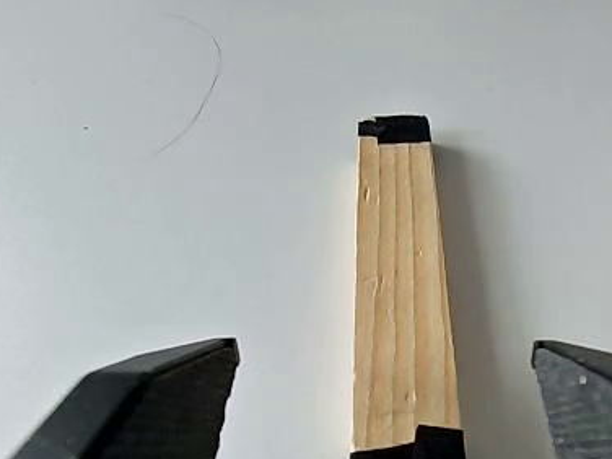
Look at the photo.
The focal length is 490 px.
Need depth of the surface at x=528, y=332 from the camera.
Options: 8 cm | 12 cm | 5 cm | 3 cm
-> 12 cm
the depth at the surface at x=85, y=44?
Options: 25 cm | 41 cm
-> 25 cm
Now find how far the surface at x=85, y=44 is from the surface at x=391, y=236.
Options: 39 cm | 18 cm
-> 18 cm
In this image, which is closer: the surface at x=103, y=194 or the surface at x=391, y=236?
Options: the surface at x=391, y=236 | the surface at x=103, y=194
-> the surface at x=391, y=236
